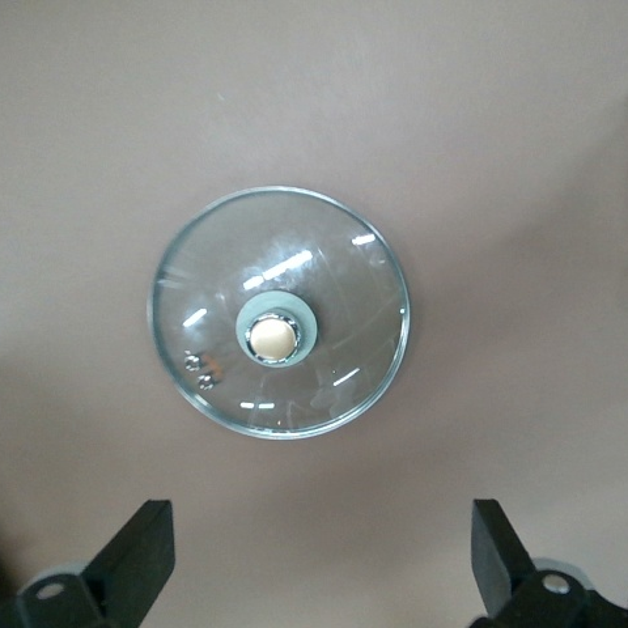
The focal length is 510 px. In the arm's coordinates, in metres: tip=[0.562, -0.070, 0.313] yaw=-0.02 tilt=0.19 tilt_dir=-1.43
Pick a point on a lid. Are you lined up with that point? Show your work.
Lid: pixel (279, 310)
Going straight down, the gripper lands at: (333, 292)
Error right in the picture ≈ -0.047 m
Error up in the picture ≈ -0.007 m
Picture right, in the arm's axes = (cos(yaw), sin(yaw)) = (cos(-0.02), sin(-0.02)) = (1.000, -0.020)
Picture up, in the arm's axes = (-sin(yaw), cos(yaw)) = (0.020, 1.000)
Move = error right · picture right + error up · picture up = -0.047 · (1.000, -0.020) + (-0.007) · (0.020, 1.000) = (-0.047, -0.006) m
Goal = tip + move = (0.562, -0.070) + (-0.047, -0.006) = (0.515, -0.076) m
Distance to move = √((-0.047)² + (-0.006)²) = 0.047 m
Lined up (within 0.02 m)? 0.047 ≥ 0.02, so no
